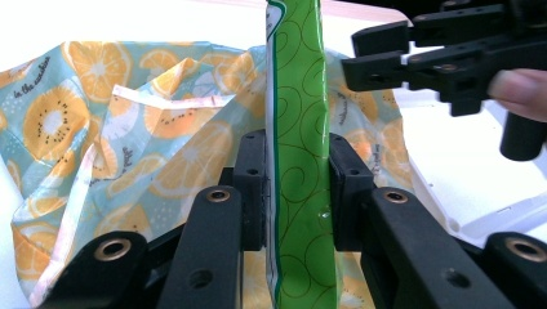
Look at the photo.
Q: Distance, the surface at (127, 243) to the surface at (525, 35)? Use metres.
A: 0.197 m.
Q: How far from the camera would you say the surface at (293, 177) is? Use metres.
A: 0.087 m.
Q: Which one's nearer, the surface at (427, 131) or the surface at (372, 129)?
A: The surface at (372, 129).
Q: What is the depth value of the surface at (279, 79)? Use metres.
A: 0.094 m.
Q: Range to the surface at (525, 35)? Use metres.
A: 0.142 m.
